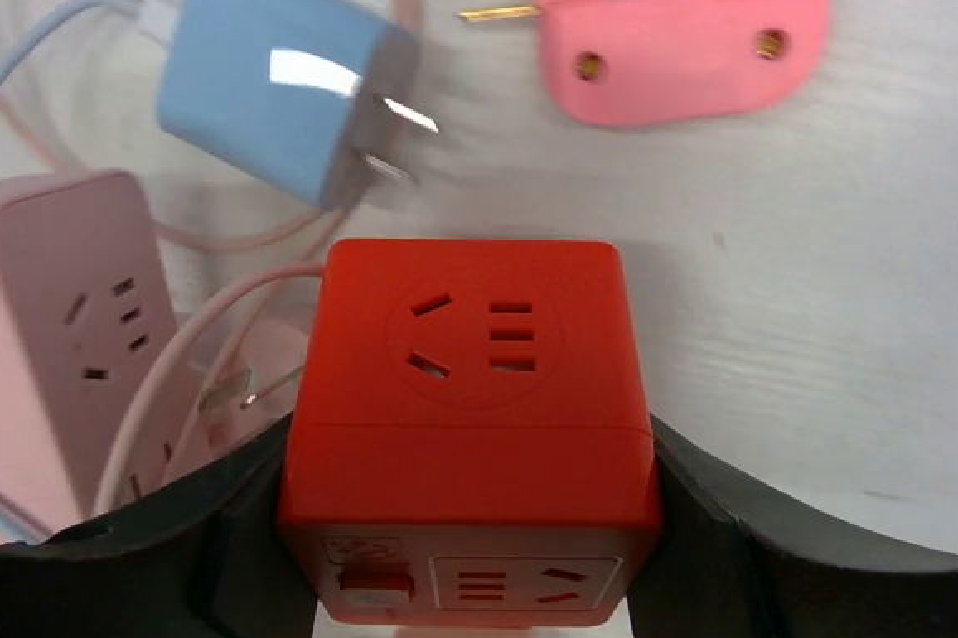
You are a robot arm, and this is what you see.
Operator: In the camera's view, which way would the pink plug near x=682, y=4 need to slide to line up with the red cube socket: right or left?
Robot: left
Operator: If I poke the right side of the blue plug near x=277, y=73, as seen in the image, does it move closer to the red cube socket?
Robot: no
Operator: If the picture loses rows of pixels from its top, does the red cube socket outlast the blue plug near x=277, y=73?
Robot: yes
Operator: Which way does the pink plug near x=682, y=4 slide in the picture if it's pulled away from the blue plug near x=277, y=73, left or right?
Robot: right
